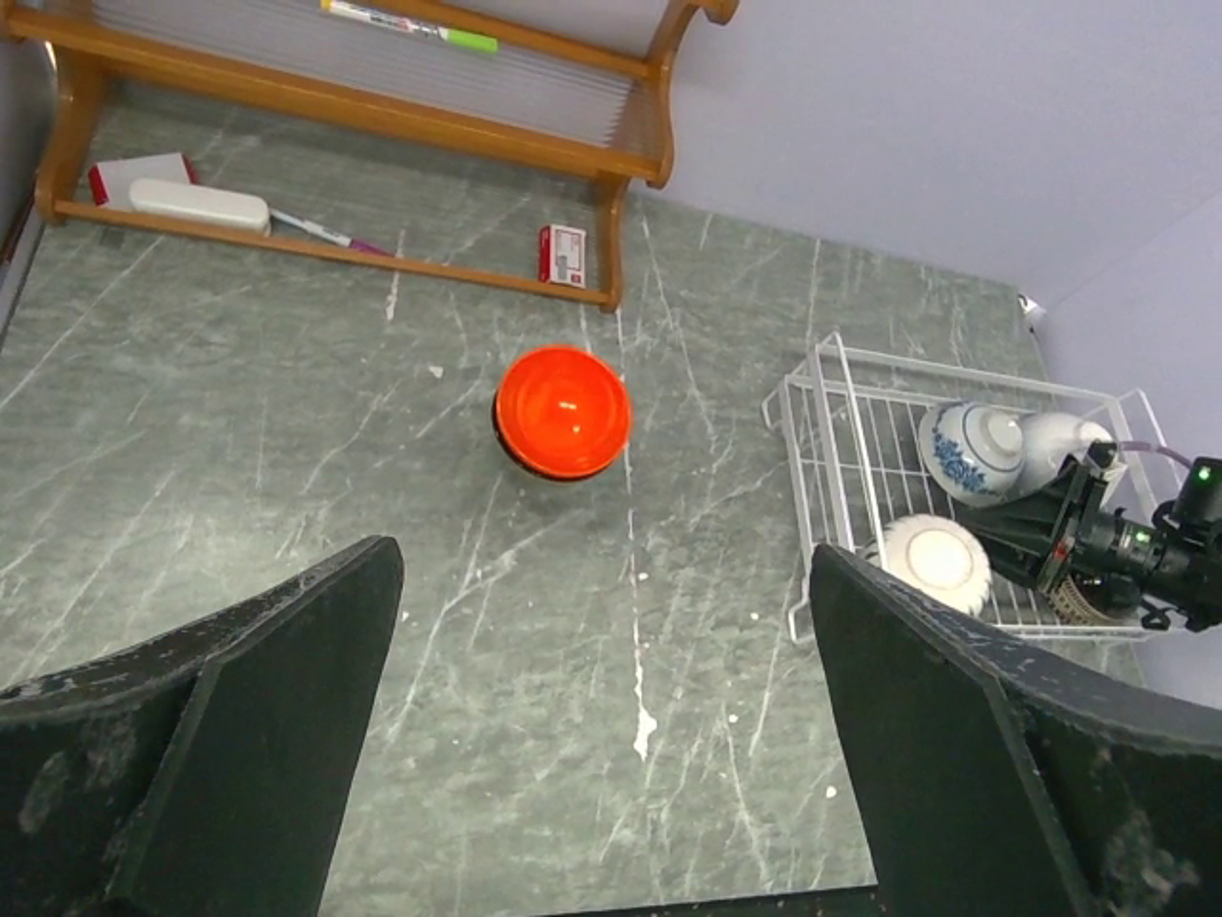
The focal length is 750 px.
**Question:** Once the photo is flipped top to bottom, which side of the frame holds the blue-and-white patterned bowl located at (969, 444), left or right?
a. left
b. right
**Answer:** b.

**Question:** Scanning this image left to right, as in English, would you reach the blue-and-white patterned bowl located at (969, 444) before or after the centre?
a. after
b. before
**Answer:** a.

